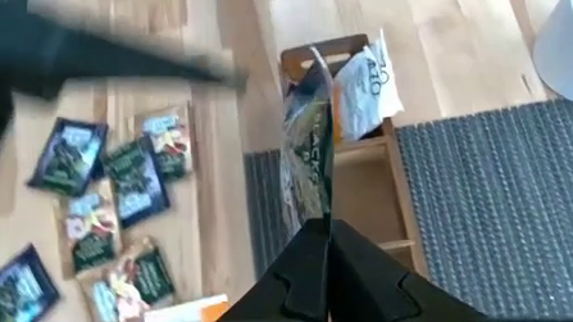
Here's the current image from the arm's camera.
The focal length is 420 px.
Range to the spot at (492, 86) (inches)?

14.0

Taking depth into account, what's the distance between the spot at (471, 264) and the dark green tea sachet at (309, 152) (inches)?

9.9

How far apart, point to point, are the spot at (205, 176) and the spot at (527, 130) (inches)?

10.8

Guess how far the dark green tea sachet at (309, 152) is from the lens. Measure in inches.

4.5

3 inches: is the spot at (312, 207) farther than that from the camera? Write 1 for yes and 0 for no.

1

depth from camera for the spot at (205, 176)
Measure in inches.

14.7

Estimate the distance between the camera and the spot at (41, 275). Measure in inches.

14.3

